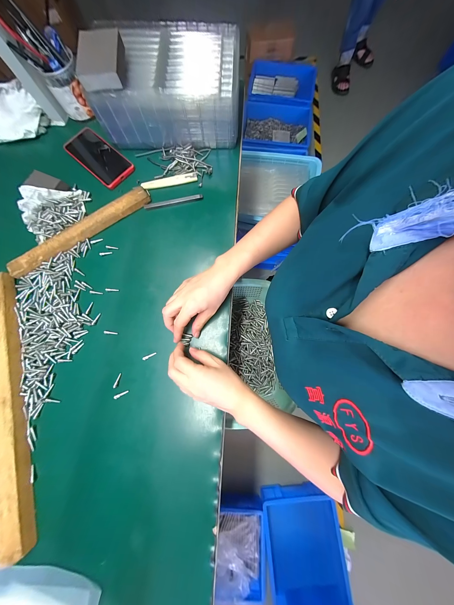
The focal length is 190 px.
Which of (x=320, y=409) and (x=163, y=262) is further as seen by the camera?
(x=163, y=262)

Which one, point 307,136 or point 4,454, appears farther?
point 307,136

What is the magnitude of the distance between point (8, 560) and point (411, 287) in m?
0.587

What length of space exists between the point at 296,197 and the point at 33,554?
26.26 inches

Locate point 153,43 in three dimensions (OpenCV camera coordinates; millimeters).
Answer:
(-136, -482, 361)

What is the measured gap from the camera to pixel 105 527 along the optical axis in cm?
29.5

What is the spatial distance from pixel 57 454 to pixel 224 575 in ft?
2.947

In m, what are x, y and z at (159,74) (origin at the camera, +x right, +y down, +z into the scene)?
(-0.120, -0.405, 0.346)

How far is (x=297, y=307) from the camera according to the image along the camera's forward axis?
22.6 cm

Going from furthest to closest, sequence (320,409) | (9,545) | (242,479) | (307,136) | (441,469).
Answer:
(307,136)
(242,479)
(9,545)
(320,409)
(441,469)

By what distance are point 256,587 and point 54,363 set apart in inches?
44.39

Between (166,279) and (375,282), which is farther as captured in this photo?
(166,279)

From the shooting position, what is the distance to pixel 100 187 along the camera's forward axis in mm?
417

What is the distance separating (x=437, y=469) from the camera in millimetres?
141

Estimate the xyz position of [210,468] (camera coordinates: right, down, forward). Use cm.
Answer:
(-2.6, 26.3, 30.8)

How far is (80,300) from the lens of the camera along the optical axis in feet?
1.219

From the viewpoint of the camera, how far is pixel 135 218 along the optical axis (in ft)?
1.335

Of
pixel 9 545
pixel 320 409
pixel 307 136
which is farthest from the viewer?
pixel 307 136

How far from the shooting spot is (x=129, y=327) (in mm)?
363

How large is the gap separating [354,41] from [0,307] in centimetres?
239.3

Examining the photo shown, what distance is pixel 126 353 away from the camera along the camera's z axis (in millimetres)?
351

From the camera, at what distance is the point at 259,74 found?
49.88 inches

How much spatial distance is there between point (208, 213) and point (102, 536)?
57.2 cm
